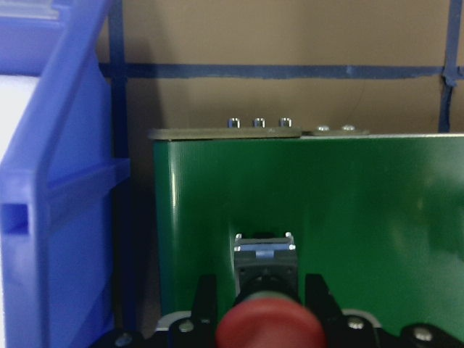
1. Report fingertip-to-red button range. Roughly is fine.
0.05 meters
